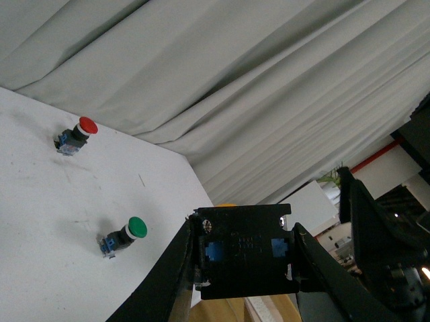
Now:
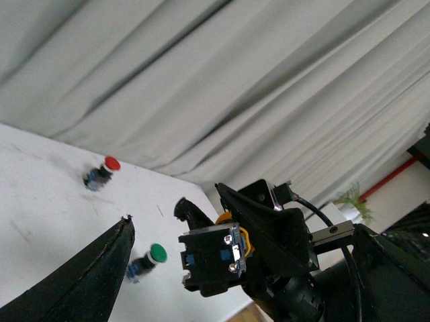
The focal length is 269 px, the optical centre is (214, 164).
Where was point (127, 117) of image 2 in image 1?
[107, 73]
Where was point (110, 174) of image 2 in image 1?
[86, 137]
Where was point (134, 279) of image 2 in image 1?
[109, 254]
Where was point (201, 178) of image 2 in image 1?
[188, 148]
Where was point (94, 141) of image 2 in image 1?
[68, 98]
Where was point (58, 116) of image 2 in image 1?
[21, 64]
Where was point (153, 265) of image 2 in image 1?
[131, 240]
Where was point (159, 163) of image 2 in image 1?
[143, 129]
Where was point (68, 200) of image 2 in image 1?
[35, 164]
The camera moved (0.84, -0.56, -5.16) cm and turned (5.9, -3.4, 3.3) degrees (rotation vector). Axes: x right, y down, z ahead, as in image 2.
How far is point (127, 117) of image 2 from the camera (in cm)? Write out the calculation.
Match in image 1: (107, 73)
Lens distortion: small
Corrected for the turn = (107, 73) rotated by (-5.9, 3.4, -3.3) degrees = (124, 110)
Shift in y = 110 - 117 = -7 px, too small to triangulate
Depth ≈ 60.3 cm
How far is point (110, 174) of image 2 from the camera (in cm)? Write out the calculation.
Match in image 1: (86, 137)
Lens distortion: small
Corrected for the turn = (86, 137) rotated by (-5.9, 3.4, -3.3) degrees = (105, 172)
Shift in x = 105 - 110 = -5 px, too small to triangulate
Depth ≈ 55.8 cm
